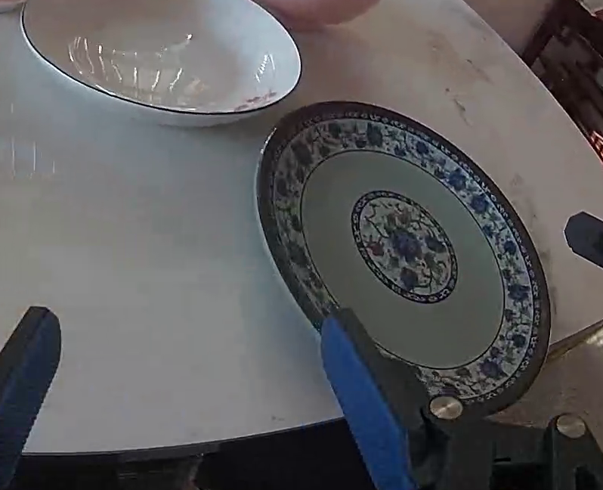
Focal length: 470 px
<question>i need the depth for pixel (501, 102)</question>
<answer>48.7 centimetres</answer>
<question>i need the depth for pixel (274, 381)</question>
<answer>18.1 centimetres</answer>
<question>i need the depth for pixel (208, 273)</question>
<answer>19.5 centimetres</answer>
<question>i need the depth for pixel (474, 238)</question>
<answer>28.5 centimetres</answer>
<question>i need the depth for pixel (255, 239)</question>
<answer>21.6 centimetres</answer>
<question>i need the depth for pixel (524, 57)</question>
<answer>209.9 centimetres</answer>
